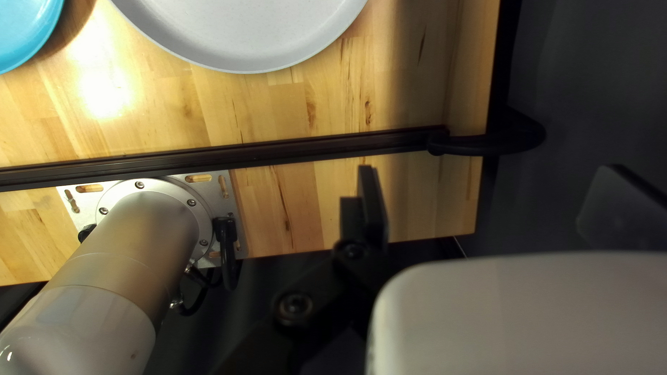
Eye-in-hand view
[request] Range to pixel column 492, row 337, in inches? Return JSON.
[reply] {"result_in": 2.5}
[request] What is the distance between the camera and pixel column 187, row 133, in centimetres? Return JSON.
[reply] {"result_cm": 38.3}
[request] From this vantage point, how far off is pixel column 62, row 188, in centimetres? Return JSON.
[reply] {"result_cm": 39.8}
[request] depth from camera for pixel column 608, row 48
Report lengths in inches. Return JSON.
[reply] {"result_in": 13.3}
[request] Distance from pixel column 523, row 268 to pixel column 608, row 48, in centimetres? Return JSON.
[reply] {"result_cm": 36.8}
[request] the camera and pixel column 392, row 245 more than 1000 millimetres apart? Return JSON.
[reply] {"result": false}
